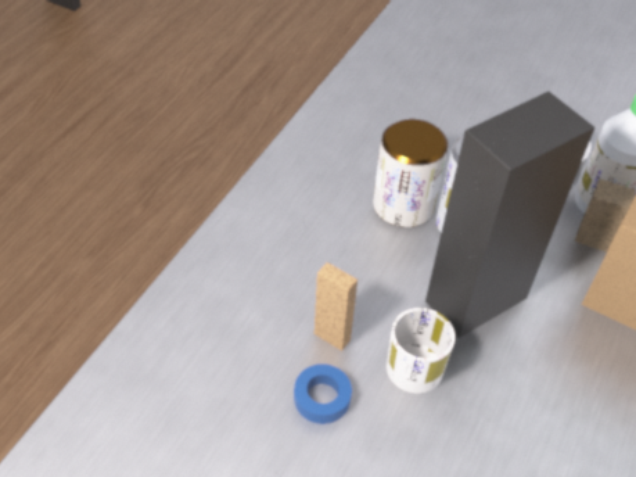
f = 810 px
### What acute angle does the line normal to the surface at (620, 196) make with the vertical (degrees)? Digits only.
0

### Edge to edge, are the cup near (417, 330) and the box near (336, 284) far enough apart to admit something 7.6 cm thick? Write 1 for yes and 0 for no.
0

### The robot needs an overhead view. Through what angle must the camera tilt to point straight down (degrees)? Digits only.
40

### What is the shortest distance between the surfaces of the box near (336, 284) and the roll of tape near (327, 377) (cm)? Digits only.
3.1

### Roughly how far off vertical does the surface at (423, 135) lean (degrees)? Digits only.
90

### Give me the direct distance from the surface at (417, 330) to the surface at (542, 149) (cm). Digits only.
24.0

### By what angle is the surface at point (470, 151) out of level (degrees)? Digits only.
90

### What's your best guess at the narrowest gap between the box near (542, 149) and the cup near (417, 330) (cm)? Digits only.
3.1

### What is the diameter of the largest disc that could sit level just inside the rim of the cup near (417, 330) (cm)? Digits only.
5.6

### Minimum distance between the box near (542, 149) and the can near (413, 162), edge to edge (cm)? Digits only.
8.8

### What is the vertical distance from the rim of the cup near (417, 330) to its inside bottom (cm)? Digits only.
5.9

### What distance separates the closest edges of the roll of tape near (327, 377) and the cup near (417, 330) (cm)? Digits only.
4.5

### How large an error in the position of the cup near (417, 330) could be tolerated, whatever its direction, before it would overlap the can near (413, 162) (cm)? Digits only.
15.9

